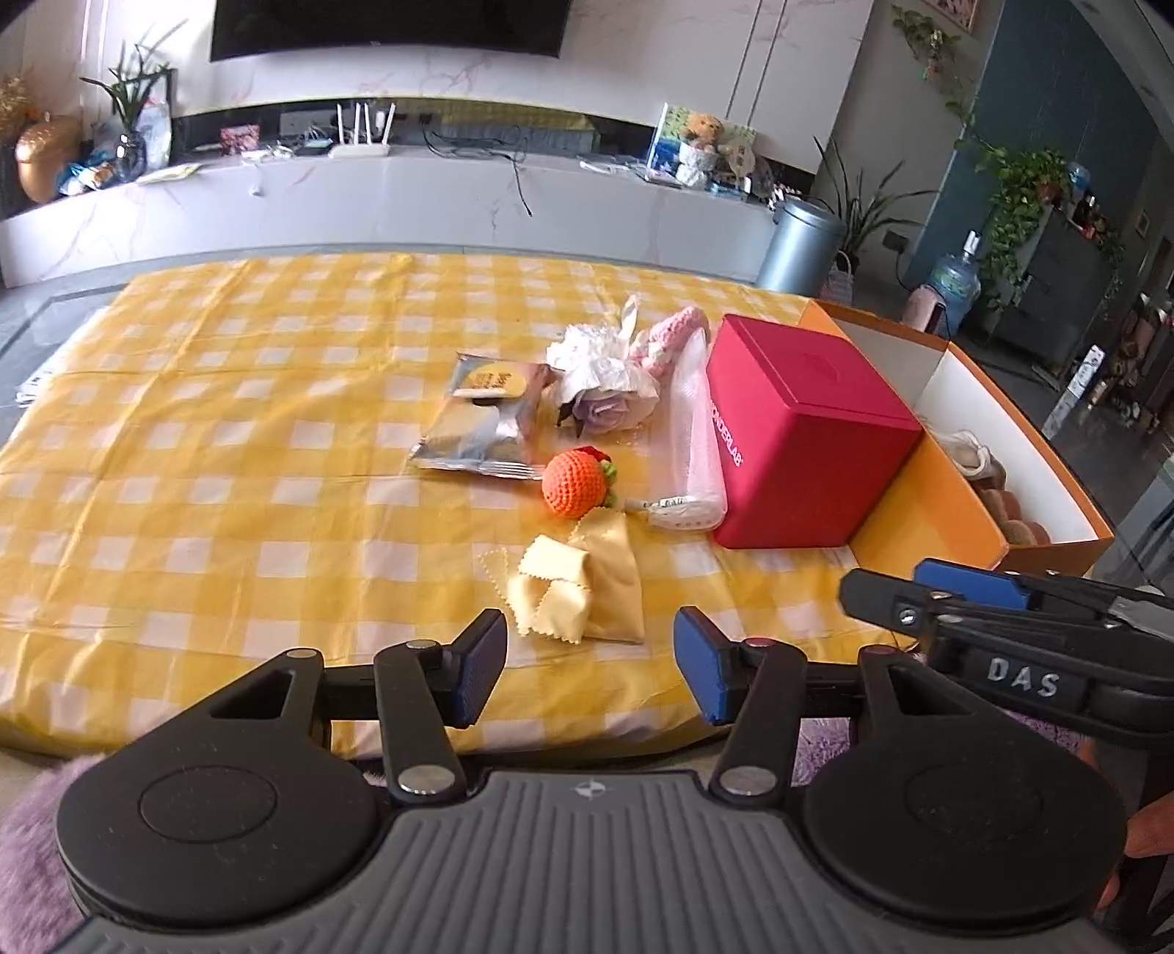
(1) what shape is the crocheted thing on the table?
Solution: It's round like a ball, with small leafy bits on one side.
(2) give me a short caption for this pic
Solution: Gripper facing assorted items on a checked tablecloth
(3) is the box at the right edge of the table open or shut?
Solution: open, no lid on
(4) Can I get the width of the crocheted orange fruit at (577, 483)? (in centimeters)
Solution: 5
